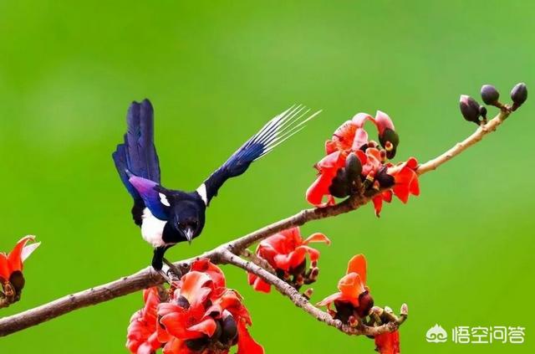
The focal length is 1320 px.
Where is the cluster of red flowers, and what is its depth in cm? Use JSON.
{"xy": [364, 165], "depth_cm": 188.1}
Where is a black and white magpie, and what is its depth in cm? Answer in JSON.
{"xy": [182, 205], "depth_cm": 187.9}
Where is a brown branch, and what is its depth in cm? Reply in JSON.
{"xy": [306, 303], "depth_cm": 172.6}
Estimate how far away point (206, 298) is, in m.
1.704
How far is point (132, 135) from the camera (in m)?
1.996
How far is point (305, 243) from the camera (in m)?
2.074
